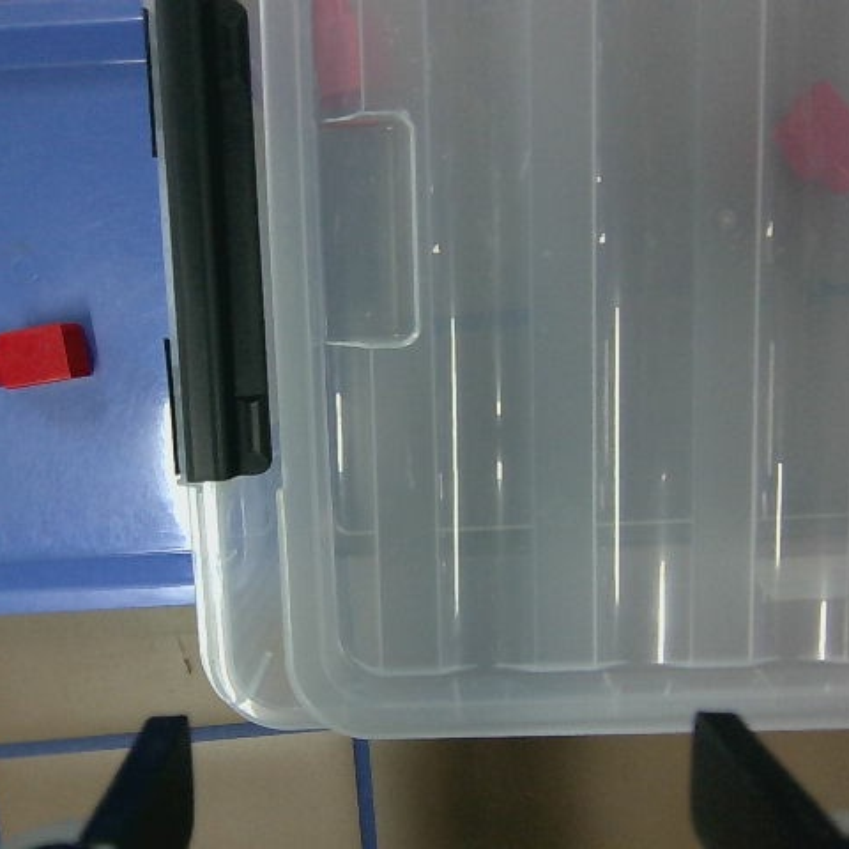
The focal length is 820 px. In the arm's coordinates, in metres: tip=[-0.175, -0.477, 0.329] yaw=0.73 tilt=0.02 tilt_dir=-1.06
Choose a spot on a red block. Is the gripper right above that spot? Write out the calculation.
Red block: pixel (50, 352)
Spot straight below the gripper: (406, 458)
Offset right in the picture ~ -0.197 m
Offset up in the picture ~ 0.065 m
Picture right, in the arm's axes = (cos(yaw), sin(yaw)) = (cos(0.73), sin(0.73)) = (0.745, 0.667)
Picture up, in the arm's axes = (-sin(yaw), cos(yaw)) = (-0.667, 0.745)
Move = offset right * picture right + offset up * picture up = -0.197 * (0.745, 0.667) + 0.065 * (-0.667, 0.745) = (-0.190, -0.083) m
New position = tip + move = (-0.175, -0.477) + (-0.190, -0.083) = (-0.365, -0.560) m
Length of the move = sqrt((-0.190)**2 + (-0.083)**2) = 0.207 m
Lined up (within 0.02 m)? 0.207 >= 0.02, so no
